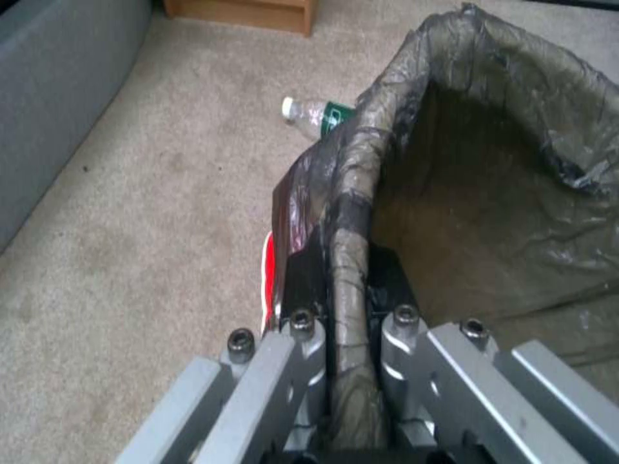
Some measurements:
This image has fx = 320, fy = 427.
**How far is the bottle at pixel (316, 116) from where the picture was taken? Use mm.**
622 millimeters

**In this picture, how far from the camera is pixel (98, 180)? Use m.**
0.564 meters

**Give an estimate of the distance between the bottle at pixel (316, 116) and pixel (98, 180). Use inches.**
16.0 inches

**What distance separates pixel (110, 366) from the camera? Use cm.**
42.2 centimeters

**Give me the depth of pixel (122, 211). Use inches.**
21.0 inches

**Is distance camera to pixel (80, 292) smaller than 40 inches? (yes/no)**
Yes

